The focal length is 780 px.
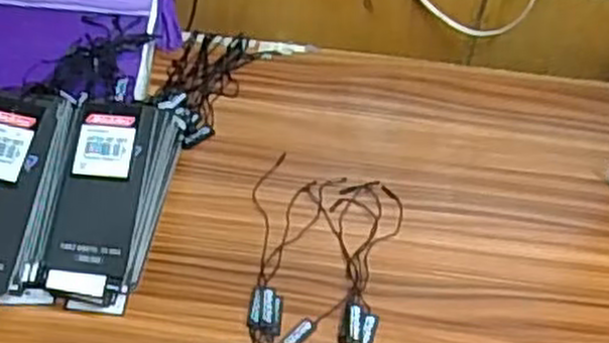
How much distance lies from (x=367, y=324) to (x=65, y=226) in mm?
193

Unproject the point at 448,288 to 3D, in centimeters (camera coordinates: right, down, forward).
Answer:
(9.3, 7.6, 51.6)

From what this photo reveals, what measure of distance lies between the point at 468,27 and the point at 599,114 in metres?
0.129

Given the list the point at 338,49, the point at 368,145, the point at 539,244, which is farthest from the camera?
the point at 338,49

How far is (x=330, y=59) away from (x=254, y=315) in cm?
26.7

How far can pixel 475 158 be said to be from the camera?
59.7 centimetres

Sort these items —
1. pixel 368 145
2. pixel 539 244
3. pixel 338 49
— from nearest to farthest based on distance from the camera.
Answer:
1. pixel 539 244
2. pixel 368 145
3. pixel 338 49

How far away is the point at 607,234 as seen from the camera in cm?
55.7

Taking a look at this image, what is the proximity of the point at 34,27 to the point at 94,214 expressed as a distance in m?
0.228

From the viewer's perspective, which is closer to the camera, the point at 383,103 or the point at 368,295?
the point at 368,295

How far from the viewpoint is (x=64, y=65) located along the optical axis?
60.6 centimetres

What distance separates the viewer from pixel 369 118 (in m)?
0.620

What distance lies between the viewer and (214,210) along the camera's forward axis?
54.5cm

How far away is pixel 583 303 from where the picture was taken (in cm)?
51.9

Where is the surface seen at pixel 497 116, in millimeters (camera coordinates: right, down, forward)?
(155, -44, 633)

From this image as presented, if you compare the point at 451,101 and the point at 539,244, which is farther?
the point at 451,101

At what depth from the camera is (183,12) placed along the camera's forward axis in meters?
0.673

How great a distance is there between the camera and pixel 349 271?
516mm

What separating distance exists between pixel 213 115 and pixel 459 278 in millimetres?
224

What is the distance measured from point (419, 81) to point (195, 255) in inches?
10.15

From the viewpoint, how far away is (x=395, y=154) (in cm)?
59.7

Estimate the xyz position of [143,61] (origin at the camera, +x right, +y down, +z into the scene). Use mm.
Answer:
(-129, -89, 622)
